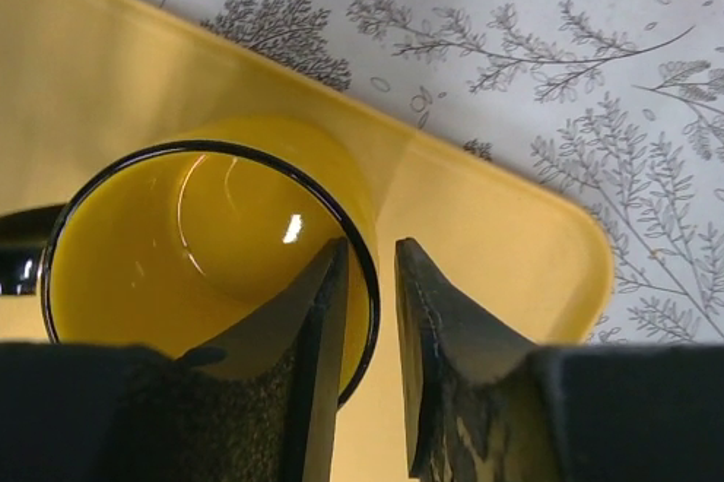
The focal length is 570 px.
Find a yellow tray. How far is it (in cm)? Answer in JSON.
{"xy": [43, 75], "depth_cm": 21.7}
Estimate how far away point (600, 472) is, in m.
0.029
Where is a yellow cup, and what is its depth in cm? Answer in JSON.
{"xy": [199, 225], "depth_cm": 22.2}
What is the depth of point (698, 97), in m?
0.221
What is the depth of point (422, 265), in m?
0.120
